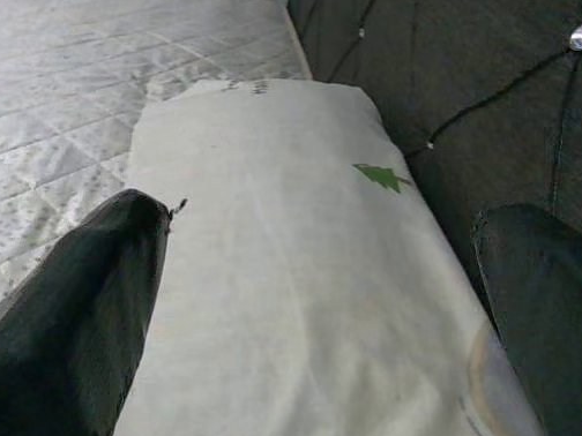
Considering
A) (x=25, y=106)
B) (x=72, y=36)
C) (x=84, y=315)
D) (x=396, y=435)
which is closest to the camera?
(x=84, y=315)

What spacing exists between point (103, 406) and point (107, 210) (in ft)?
0.103

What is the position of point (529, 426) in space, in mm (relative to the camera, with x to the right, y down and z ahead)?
(134, 117, 271)

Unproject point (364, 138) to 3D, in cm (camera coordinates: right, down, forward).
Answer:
(7.6, -8.3, 48.7)

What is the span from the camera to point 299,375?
0.922 ft

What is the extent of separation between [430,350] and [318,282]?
83mm

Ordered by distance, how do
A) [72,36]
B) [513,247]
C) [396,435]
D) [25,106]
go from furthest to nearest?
[72,36]
[25,106]
[396,435]
[513,247]

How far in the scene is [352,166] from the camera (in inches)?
16.84

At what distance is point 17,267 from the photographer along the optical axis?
50.9 cm

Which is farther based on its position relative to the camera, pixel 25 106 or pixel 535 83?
pixel 25 106

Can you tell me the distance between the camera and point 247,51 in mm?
999

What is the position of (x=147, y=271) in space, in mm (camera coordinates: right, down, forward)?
(-26, 10, 86)

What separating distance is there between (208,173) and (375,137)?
18.5cm

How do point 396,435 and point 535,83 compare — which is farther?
point 535,83

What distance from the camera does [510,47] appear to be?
1.125 feet

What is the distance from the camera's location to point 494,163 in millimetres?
360

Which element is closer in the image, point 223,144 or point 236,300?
point 236,300

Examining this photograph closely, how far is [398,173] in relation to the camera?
44.3 centimetres

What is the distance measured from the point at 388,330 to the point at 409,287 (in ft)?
0.141

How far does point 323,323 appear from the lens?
0.303m

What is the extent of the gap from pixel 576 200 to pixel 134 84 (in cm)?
74.8

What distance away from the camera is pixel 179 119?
55.1 cm

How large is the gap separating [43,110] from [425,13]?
23.40 inches
